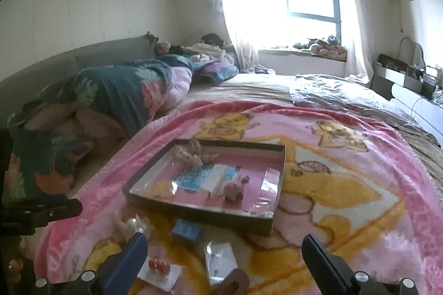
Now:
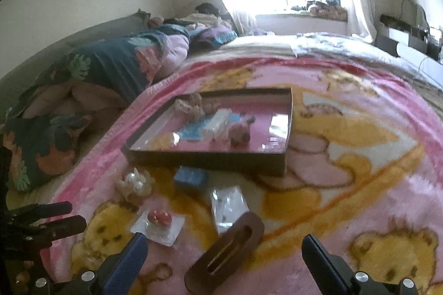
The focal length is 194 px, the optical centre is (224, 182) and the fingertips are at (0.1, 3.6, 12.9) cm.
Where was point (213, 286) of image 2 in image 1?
out of view
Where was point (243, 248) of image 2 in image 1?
out of view
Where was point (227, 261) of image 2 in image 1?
out of view
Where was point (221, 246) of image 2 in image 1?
out of view
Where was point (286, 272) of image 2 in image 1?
out of view
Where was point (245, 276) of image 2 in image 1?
out of view
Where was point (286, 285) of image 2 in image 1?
out of view
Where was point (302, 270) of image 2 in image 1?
out of view
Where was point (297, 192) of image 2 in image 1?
[280, 251]
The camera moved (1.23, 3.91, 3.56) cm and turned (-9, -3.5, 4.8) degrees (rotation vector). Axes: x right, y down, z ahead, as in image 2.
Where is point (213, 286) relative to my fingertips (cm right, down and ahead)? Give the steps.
Match in image 1: out of view, so can't triangulate
Depth ≈ 16.0 cm
Right of the camera ≈ -1.0 cm
Down from the camera ≈ 9.6 cm
Offset = (right, down, depth) − fingertips = (-1.0, 9.6, 16.0) − (0.1, 3.6, 12.9) = (-1.1, 6.0, 3.1) cm
Between the fingers? no
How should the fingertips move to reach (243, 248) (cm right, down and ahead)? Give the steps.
Match in image 1: out of view, so can't triangulate
Depth ≈ 18.0 cm
Right of the camera ≈ 1.9 cm
Down from the camera ≈ 6.4 cm
Offset = (right, down, depth) − fingertips = (1.9, 6.4, 18.0) − (0.1, 3.6, 12.9) = (1.8, 2.8, 5.1) cm
Between the fingers? no
